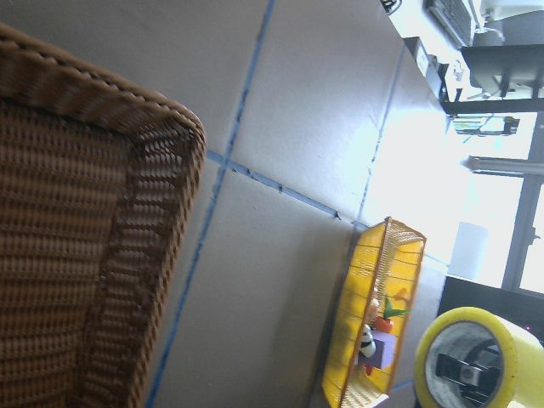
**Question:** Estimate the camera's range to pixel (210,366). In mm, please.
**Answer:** Its depth is about 523 mm.

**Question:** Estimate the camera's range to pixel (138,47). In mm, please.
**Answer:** Its depth is about 380 mm.

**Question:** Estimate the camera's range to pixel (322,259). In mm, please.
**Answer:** Its depth is about 716 mm.

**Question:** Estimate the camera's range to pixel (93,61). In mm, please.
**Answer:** Its depth is about 347 mm.

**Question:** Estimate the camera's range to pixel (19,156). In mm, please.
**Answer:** Its depth is about 305 mm.

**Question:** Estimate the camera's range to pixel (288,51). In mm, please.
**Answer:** Its depth is about 556 mm.

